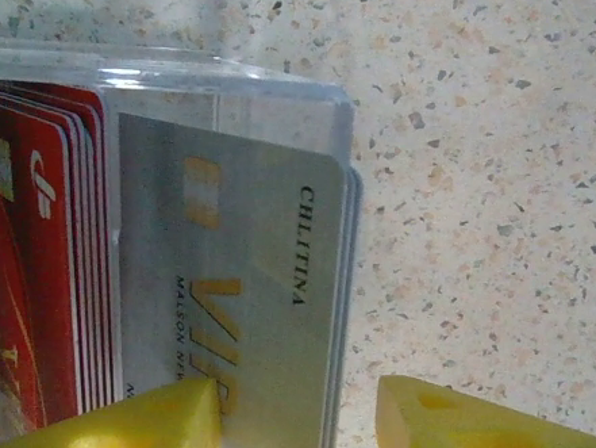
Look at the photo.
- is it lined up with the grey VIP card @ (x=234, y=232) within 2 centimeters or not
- No.
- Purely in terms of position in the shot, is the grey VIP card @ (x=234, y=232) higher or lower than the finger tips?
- Higher.
